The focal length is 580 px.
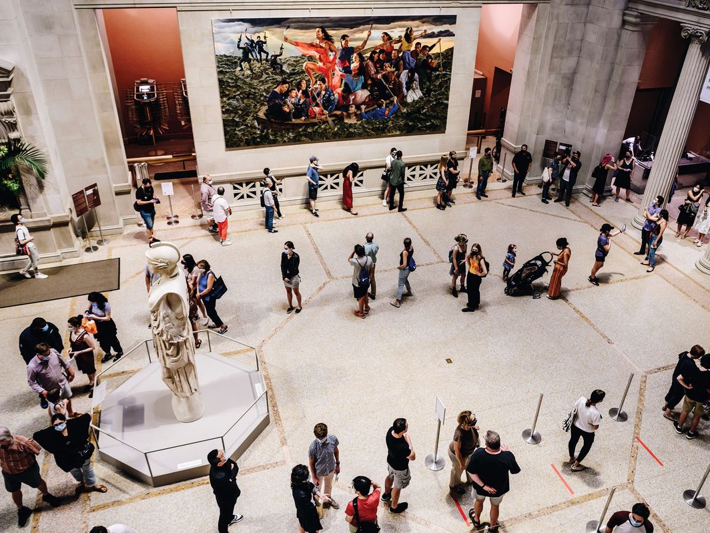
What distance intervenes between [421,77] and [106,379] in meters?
9.87

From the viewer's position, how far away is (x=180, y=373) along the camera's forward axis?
7.70m

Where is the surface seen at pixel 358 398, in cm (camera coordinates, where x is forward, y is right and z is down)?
(901, 6, 205)

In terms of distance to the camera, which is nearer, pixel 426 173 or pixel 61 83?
pixel 61 83

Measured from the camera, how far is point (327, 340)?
1027 cm

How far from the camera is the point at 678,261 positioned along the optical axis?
12.9 metres

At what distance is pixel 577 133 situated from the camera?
15.4 meters

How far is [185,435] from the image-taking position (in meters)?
8.00

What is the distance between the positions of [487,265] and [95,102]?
8824mm

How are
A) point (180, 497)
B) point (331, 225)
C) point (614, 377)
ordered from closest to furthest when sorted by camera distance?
point (180, 497)
point (614, 377)
point (331, 225)

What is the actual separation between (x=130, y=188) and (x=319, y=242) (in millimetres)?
4513

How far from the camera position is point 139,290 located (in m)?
11.5

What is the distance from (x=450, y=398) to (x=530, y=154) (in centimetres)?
847

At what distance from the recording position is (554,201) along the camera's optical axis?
15490 millimetres

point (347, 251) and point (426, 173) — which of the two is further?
point (426, 173)

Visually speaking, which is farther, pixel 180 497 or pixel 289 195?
pixel 289 195

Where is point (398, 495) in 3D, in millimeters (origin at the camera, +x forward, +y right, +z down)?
(7151, 543, 2833)

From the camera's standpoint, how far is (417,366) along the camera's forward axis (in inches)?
381

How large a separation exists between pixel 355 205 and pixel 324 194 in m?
0.84

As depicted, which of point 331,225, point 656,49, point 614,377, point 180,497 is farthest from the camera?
point 656,49

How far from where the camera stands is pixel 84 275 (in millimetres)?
11978

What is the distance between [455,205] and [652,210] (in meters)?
4.71

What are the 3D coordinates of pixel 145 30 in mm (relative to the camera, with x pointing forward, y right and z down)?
(17091, -6093, -6881)
